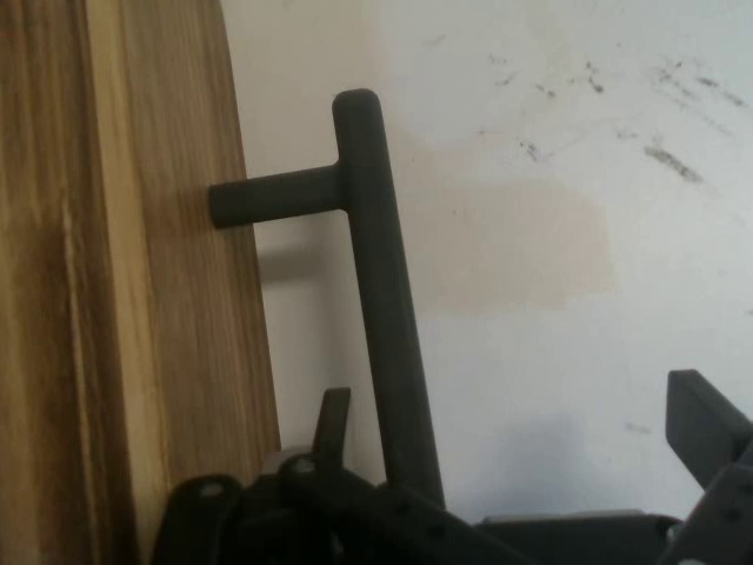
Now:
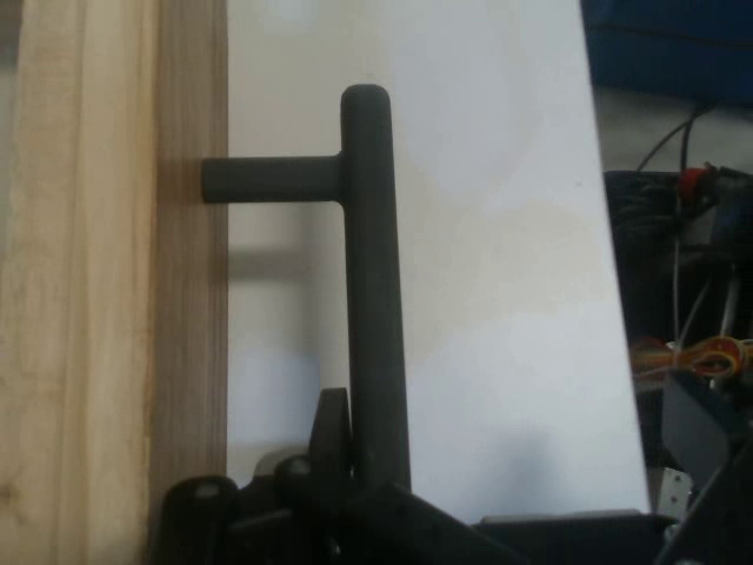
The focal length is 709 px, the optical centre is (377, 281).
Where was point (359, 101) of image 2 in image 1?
moved
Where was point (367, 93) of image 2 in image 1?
moved
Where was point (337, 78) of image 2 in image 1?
out of view
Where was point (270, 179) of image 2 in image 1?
moved
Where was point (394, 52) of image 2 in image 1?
out of view
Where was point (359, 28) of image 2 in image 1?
out of view
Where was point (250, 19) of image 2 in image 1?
out of view
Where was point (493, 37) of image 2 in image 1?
out of view
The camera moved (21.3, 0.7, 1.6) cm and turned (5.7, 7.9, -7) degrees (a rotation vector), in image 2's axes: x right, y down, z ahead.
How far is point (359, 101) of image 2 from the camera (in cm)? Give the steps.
Same point in image 1: it moved, so can't triangulate
Estimated depth ≈ 18.1 cm
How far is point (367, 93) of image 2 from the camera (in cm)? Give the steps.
Same point in image 1: it moved, so can't triangulate
Estimated depth ≈ 18.1 cm
